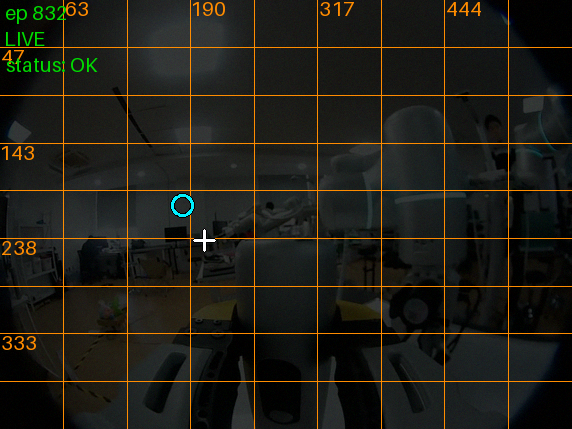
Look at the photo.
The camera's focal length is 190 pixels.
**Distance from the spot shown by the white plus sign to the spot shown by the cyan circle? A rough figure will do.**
1.1 meters

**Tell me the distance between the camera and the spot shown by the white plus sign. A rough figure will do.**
4.4 meters

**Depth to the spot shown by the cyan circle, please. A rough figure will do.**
4.2 meters

